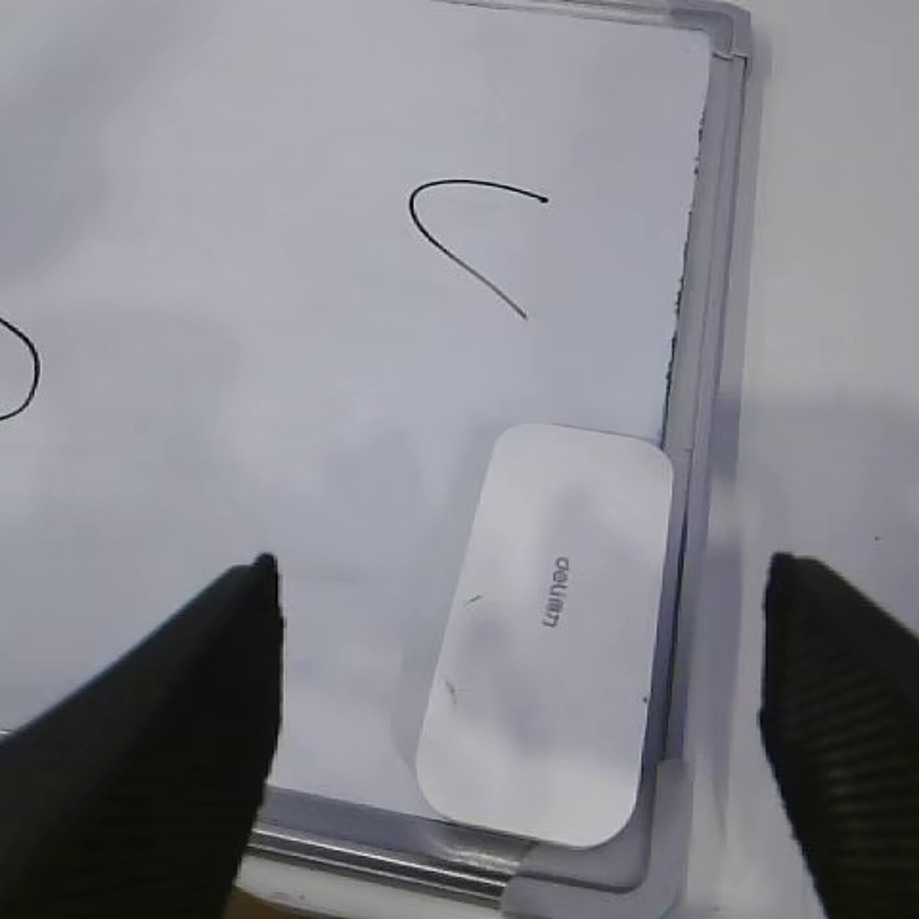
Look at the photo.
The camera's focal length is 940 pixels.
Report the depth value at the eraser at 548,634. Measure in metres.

About 0.273m

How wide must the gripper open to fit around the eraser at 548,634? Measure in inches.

About 2.5in

